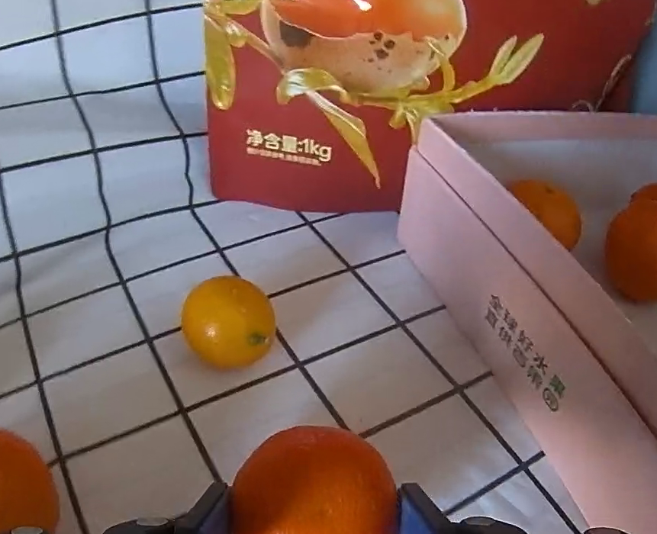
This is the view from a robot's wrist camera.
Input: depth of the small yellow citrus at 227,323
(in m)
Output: 0.195 m
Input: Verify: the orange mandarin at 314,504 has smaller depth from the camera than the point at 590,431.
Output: yes
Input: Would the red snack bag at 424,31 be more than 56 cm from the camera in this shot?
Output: no
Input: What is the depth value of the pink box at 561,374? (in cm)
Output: 17.4 cm
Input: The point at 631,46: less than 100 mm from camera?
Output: no
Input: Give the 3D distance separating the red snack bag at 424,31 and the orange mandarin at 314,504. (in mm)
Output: 196 mm
